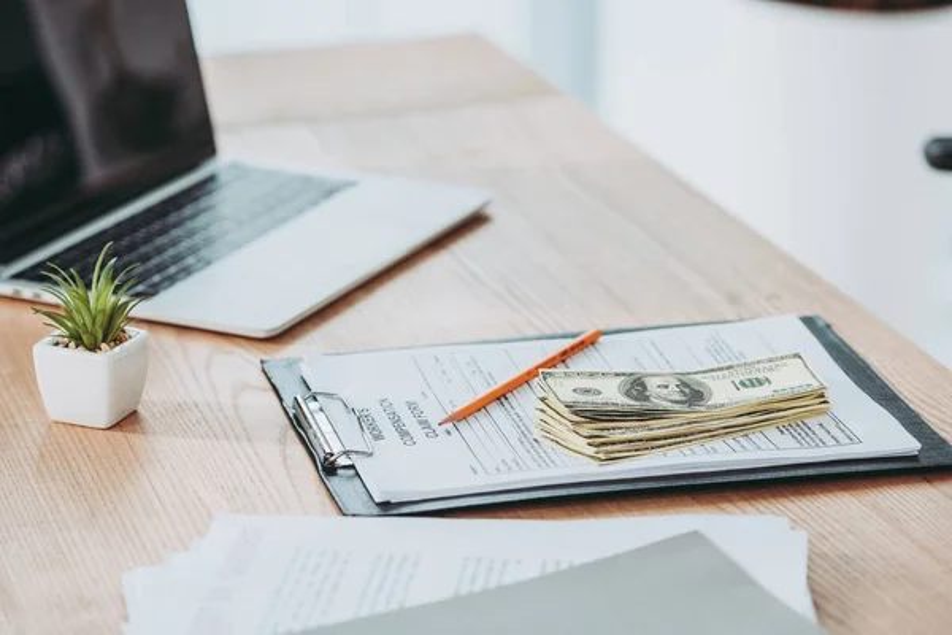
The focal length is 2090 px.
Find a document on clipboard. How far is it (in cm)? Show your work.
Pixel: (505, 435)
Opposite edges: (305, 416), (881, 407)
Size in the image = sqrt((881 - 305)^2 + (416 - 407)^2) = 576 px
Actual size: about 29.3 cm
Distance from the camera = focal length * actual size / size in the image = 2090 * 29.3 / 576 = 106.3 cm
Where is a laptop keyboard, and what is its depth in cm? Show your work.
Pixel: (197, 224)
Opposite edges: (23, 278), (353, 183)
Size in the image = sqrt((353 - 23)^2 + (278 - 183)^2) = 343 px
Actual size: about 22.2 cm
Distance from the camera = focal length * actual size / size in the image = 2090 * 22.2 / 343 = 135.3 cm
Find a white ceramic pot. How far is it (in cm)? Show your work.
Pixel: (92, 380)
Opposite edges: (40, 388), (145, 373)
Size in the image = sqrt((145 - 40)^2 + (388 - 373)^2) = 106 px
Actual size: about 5.4 cm
Distance from the camera = focal length * actual size / size in the image = 2090 * 5.4 / 106 = 106.5 cm
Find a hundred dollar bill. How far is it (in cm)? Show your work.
Pixel: (675, 427)
Opposite edges: (538, 424), (827, 408)
Size in the image = sqrt((827 - 538)^2 + (424 - 408)^2) = 289 px
Actual size: about 14.3 cm
Distance from the camera = focal length * actual size / size in the image = 2090 * 14.3 / 289 = 103.4 cm
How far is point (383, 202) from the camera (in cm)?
140.0
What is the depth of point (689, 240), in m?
1.341
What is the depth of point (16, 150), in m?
1.311
